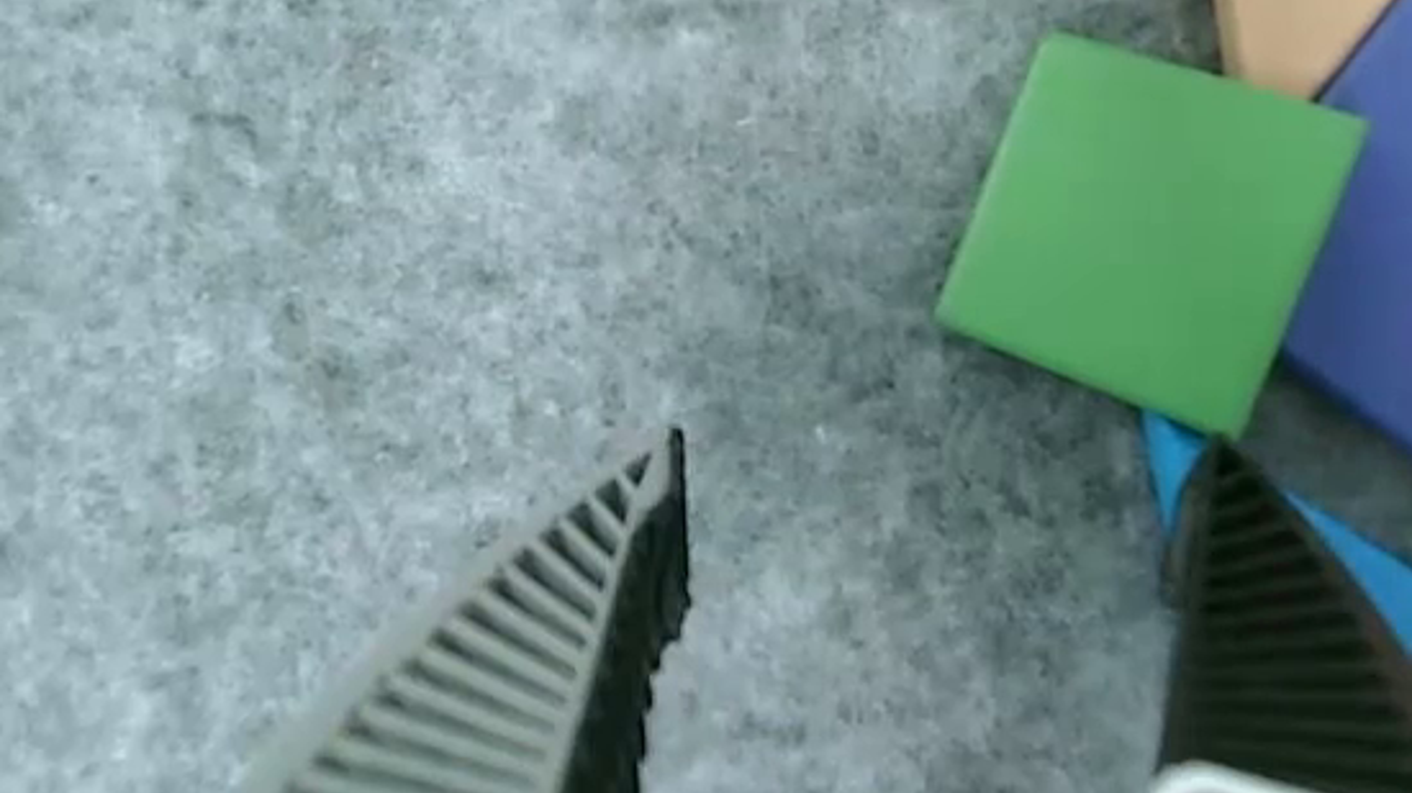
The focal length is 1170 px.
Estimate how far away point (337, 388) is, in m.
0.144
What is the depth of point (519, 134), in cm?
14.0
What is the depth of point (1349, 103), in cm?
12.7
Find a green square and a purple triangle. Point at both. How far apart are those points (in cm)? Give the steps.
Green square: pixel (1156, 209), depth ~ 12.2 cm
Purple triangle: pixel (1400, 316), depth ~ 12.7 cm
Gap across the image ~ 3.0 cm
Depth gap = 12.7 - 12.2 = 0.5 cm
Straight-line distance = sqrt(gap across the image**2 + depth gap**2) = sqrt(3.0**2 + 0.5**2) = 3.0 cm
